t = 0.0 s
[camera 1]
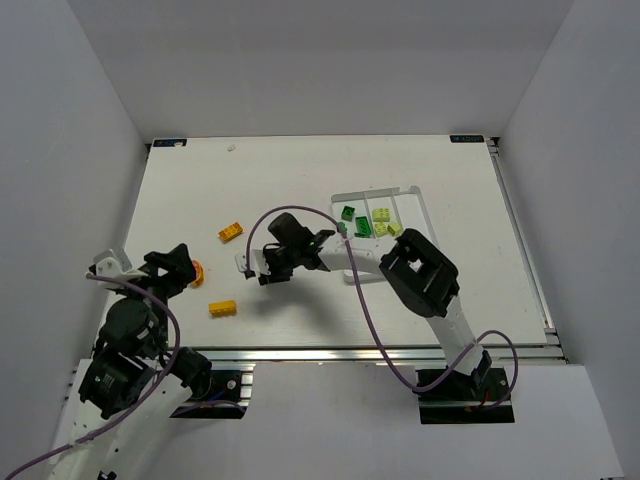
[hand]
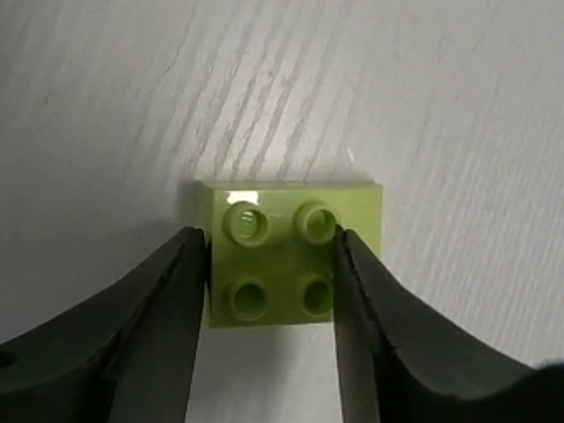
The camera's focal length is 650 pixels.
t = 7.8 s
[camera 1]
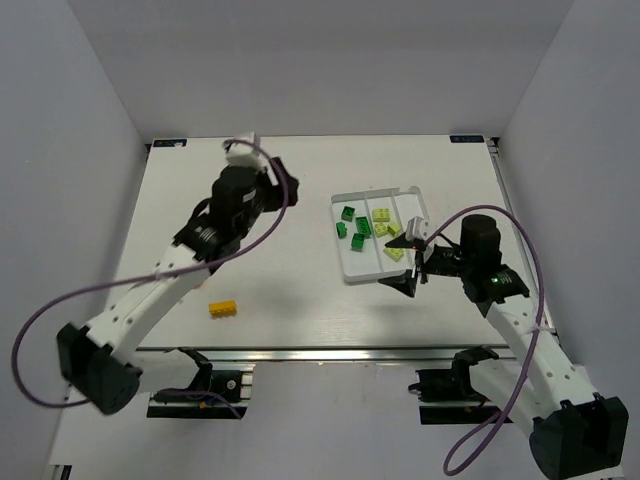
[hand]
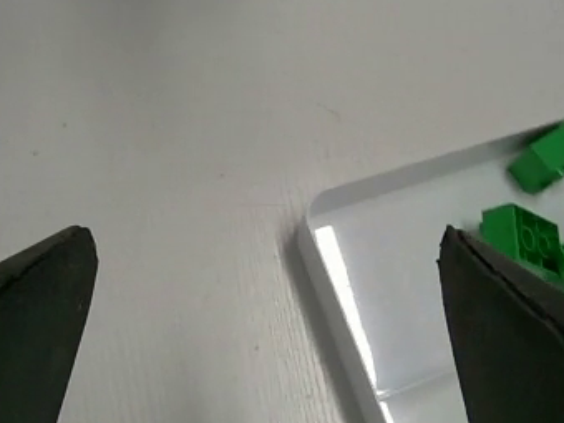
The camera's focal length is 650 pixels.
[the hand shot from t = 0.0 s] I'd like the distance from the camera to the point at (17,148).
5.7 inches.
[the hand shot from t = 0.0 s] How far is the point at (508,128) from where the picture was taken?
7.1 inches.
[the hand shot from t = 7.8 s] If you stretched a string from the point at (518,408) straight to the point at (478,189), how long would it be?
11.4 inches.
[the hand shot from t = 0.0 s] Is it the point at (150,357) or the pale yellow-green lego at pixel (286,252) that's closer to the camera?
The point at (150,357).
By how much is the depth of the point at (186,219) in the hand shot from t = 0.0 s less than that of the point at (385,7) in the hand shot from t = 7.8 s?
10.2 inches.
